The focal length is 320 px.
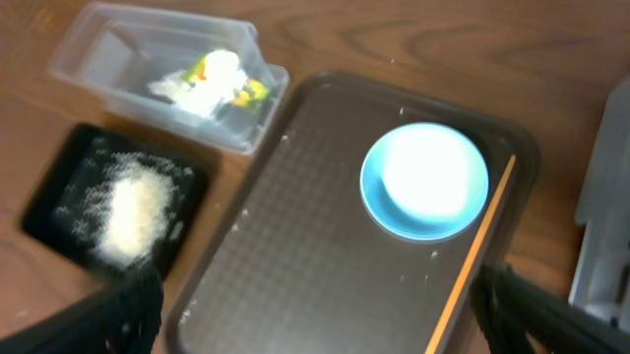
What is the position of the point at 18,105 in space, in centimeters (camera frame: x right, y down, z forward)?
(-59.4, -14.1, 64.0)

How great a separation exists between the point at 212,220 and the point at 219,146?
108mm

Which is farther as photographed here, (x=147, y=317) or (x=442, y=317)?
(x=442, y=317)

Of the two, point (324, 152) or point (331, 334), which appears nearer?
point (331, 334)

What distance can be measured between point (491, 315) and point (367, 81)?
37.6 centimetres

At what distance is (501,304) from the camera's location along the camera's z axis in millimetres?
78

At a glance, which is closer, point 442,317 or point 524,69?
point 442,317

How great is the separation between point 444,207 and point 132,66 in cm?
55.1

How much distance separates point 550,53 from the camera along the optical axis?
0.363m

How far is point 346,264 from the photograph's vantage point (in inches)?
13.98

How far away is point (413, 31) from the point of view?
1.401 ft

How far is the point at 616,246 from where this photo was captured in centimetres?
23.7

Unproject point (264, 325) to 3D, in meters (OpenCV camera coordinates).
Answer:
(-0.054, 0.170, 0.359)

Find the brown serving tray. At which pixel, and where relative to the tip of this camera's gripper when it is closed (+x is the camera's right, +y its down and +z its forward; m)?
[294, 265], offset (-0.020, 0.070, 0.276)

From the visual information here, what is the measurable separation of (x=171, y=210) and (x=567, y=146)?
1.582 ft

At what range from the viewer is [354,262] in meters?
0.353

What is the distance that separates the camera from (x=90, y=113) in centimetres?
56.8

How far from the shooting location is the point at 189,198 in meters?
0.423
